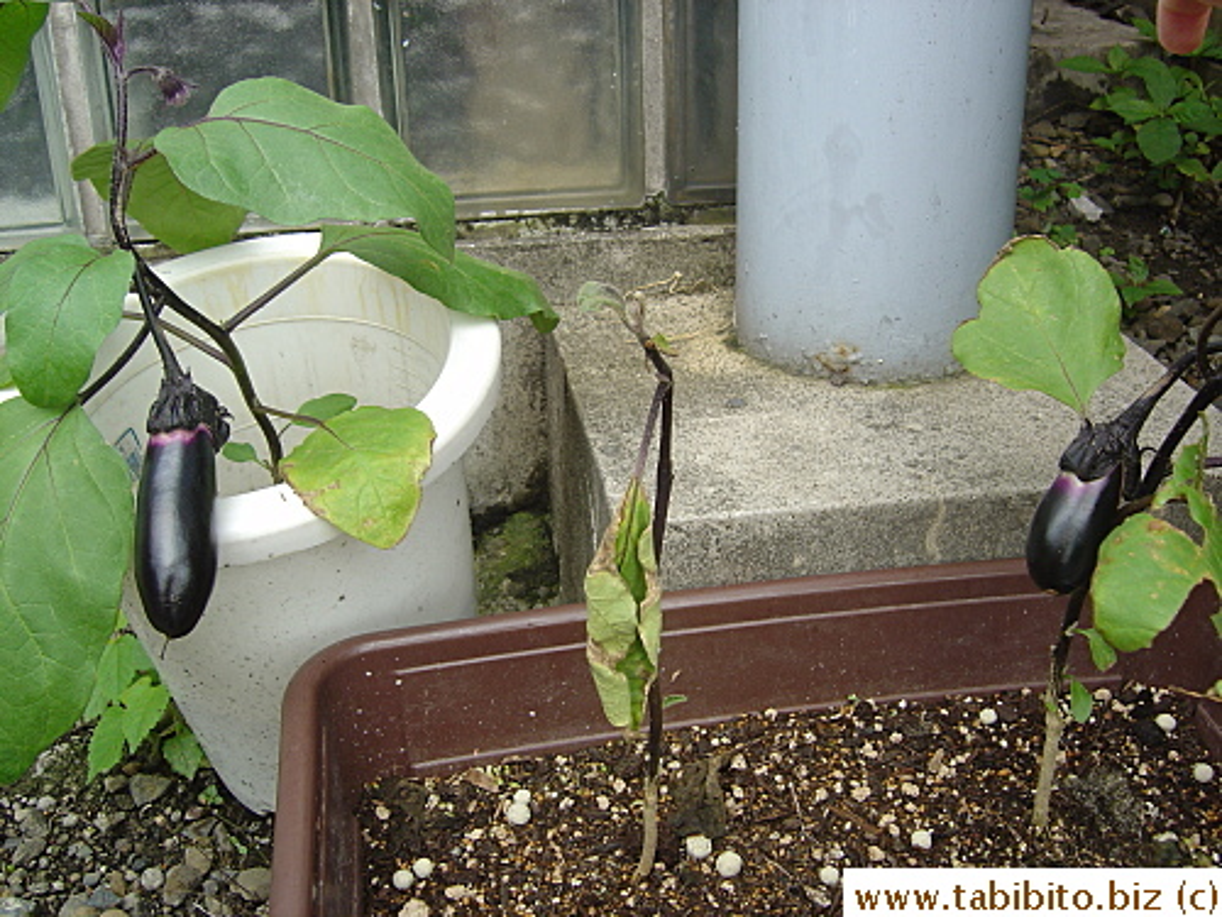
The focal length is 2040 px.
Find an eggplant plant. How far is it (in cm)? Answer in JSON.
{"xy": [636, 575], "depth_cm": 99.8}
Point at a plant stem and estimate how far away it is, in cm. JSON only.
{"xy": [658, 539], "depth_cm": 103.6}
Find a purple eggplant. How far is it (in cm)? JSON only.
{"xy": [179, 507], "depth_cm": 110.8}
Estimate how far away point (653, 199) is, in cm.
165.8
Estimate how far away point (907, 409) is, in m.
1.434
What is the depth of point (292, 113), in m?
1.143
